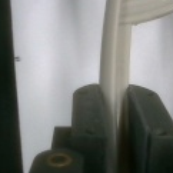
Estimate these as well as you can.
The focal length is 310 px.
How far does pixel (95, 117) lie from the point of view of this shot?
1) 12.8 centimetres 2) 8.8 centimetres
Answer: 2
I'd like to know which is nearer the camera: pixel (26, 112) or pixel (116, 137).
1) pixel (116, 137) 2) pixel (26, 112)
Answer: 1
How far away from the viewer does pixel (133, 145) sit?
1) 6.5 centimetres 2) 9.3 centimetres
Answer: 2
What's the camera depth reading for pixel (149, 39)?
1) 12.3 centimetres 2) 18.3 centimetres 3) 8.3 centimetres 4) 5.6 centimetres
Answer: 2
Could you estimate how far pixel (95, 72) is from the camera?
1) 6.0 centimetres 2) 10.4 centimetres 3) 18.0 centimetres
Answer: 3
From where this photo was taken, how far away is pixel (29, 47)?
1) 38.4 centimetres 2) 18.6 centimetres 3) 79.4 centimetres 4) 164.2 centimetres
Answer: 2
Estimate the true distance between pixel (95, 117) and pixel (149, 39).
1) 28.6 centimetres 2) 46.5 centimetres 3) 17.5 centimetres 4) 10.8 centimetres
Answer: 4
